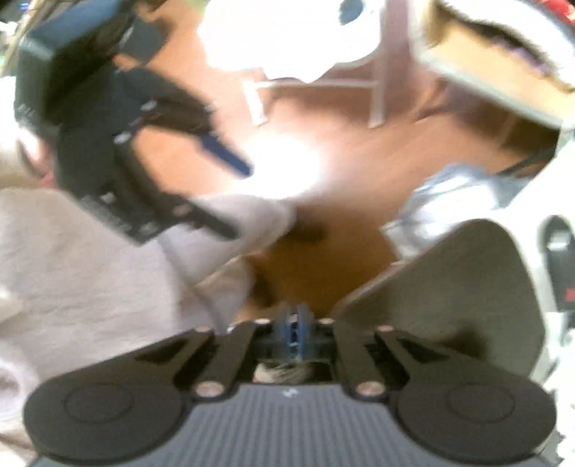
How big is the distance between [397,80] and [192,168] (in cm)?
87.3

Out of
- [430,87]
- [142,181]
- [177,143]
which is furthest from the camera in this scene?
[177,143]

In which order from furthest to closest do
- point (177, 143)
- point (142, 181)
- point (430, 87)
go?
point (177, 143) > point (430, 87) > point (142, 181)

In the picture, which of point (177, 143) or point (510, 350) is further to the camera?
point (177, 143)

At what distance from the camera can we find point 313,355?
3.55 inches

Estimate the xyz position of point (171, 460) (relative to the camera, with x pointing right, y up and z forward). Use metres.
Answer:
(-0.020, -0.038, 0.030)

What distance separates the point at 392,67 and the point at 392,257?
692 mm

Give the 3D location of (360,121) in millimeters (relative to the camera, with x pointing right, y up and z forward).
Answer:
(252, 393, 869)

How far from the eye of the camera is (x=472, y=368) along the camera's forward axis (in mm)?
53

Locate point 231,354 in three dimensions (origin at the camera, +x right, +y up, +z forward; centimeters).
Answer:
(-1.6, -3.4, 7.1)

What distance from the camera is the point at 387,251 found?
34.81 inches

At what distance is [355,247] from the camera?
3.003 ft

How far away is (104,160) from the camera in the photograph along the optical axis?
133 millimetres

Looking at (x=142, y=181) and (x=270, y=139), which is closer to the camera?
(x=142, y=181)

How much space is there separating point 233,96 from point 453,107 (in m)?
0.841

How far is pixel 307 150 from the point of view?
93.3 centimetres

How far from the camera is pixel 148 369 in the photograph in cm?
5.7

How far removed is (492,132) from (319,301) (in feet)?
2.975

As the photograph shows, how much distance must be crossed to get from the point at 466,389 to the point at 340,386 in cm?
3.1

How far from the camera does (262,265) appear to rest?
3.338 ft

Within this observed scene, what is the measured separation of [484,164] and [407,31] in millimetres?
589

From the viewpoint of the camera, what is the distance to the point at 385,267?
888mm
